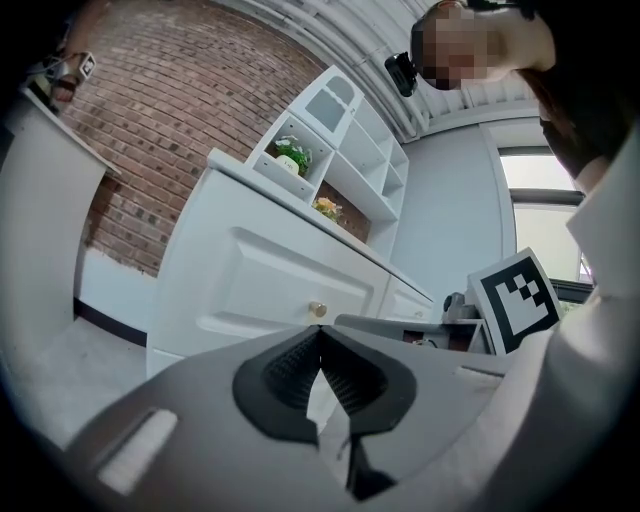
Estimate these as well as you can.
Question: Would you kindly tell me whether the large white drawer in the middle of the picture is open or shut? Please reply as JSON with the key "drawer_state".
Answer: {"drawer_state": "shut"}

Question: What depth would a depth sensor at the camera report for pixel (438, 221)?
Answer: 44.1 inches

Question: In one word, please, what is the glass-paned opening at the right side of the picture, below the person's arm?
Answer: Window

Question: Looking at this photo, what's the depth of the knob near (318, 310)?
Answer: 8.0 inches

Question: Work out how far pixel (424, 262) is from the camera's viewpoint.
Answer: 43.7 inches

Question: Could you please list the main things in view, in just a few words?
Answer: Gripper, white cabinet, shelves, plants, brick wall, person, marker, window

